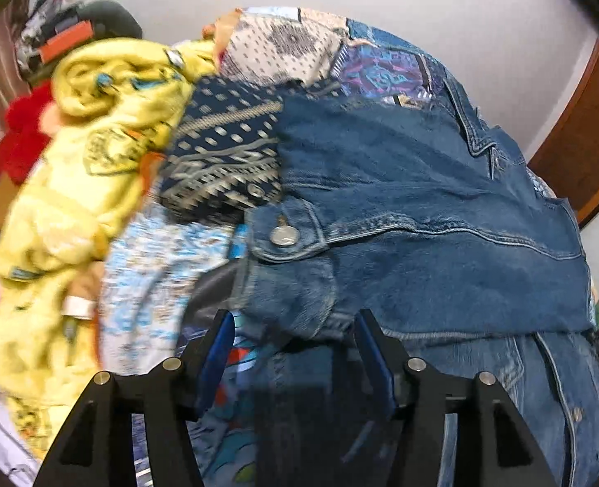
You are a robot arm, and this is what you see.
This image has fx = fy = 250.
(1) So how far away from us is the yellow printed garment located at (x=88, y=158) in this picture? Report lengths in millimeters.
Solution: 194 mm
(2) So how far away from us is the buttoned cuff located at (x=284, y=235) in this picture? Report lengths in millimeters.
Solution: 152 mm
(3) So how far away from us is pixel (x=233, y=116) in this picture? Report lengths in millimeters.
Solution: 238 mm
